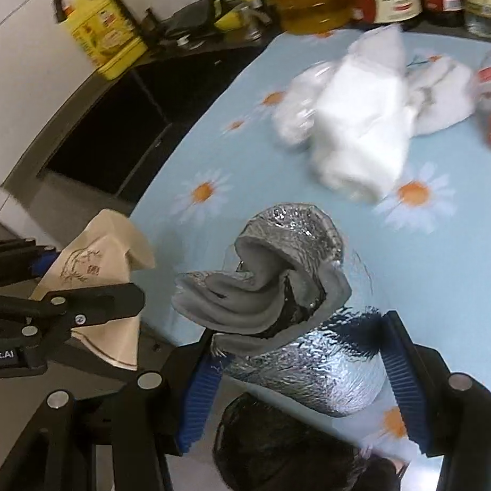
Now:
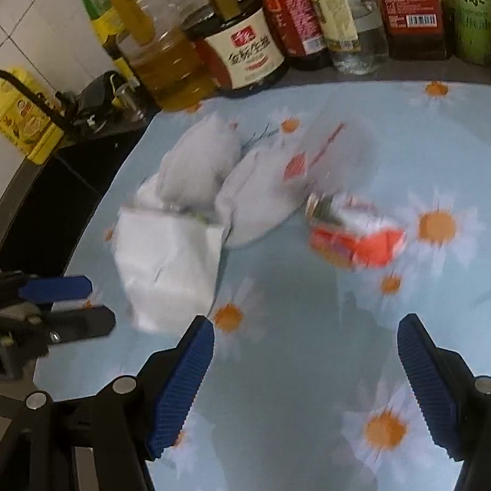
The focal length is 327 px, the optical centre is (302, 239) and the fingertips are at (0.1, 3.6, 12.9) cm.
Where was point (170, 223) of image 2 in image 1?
[391, 84]
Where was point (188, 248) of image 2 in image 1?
[398, 114]
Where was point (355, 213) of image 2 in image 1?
out of view
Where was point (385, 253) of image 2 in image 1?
out of view
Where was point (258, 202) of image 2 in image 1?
[452, 96]
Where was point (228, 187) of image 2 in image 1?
[421, 81]
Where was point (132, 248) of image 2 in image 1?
[345, 101]
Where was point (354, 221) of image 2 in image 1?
out of view
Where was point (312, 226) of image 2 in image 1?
out of view
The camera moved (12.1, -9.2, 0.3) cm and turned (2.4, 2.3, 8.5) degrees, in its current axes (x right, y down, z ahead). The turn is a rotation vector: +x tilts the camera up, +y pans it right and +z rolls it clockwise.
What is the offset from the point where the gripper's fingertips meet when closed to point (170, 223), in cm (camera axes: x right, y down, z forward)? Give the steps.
In image 1: (391, 84)
Lens distortion: too large to triangulate
Depth by eye ≈ 19.4 cm
Right of the camera ≈ -8.3 cm
Down from the camera ≈ -1.0 cm
From the fingertips = (right, down, depth) - fingertips = (-8.3, -1.0, 19.4) - (0.1, 3.6, 12.9) = (-8.4, -4.6, 6.5) cm
Would the fingertips close on that exact spot? no
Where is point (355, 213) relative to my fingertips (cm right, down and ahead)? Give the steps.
In image 1: out of view, so can't triangulate
Depth by eye ≈ 19.3 cm
Right of the camera = (x - centre x) · depth / focal length = (355 - 302) · 19.3 / 327 = 3.1 cm
Down from the camera = (y - centre y) · depth / focal length = (213 - 239) · 19.3 / 327 = -1.5 cm
From the fingertips = (right, down, depth) - fingertips = (3.1, -1.5, 19.3) - (0.1, 3.6, 12.9) = (3.0, -5.1, 6.4) cm
Would the fingertips close on that exact spot? no
